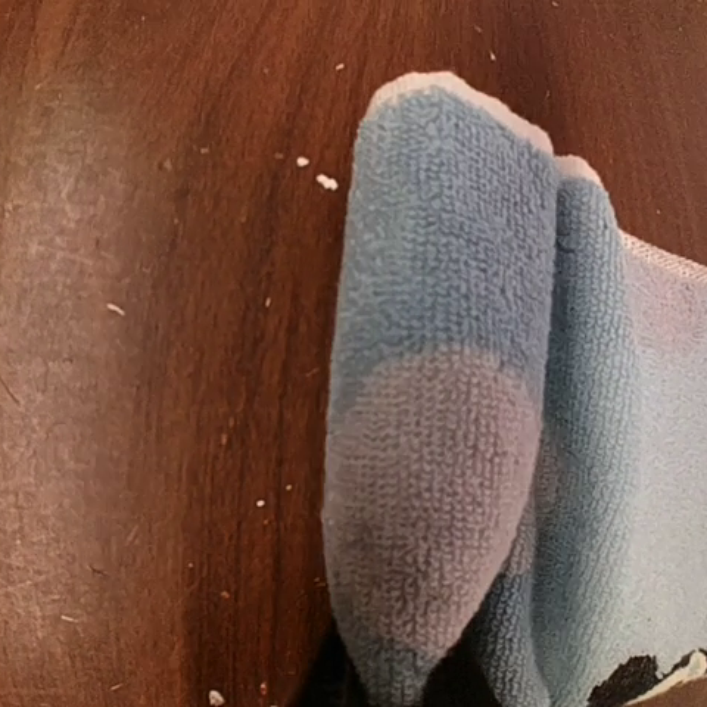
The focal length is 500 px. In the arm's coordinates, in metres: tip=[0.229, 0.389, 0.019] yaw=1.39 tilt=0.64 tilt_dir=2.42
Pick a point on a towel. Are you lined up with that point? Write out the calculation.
Towel: at (576, 423)
Going straight down, the gripper lands at: (381, 605)
Error right in the picture ≈ 0.033 m
Error up in the picture ≈ 0.038 m
Picture right, in the arm's axes = (cos(yaw), sin(yaw)) = (cos(1.39), sin(1.39)) = (0.180, 0.984)
Picture up, in the arm's axes = (-sin(yaw), cos(yaw)) = (-0.984, 0.180)
Move = error right × picture right + error up × picture up = 0.033 × (0.180, 0.984) + 0.038 × (-0.984, 0.180) = (-0.031, 0.039) m
Target = tip + move = (0.229, 0.389) + (-0.031, 0.039) = (0.198, 0.428) m
Distance to move = √((-0.031)² + 0.039²) = 0.050 m
Lined up (within 0.02 m)? 0.050 ≥ 0.02, so no
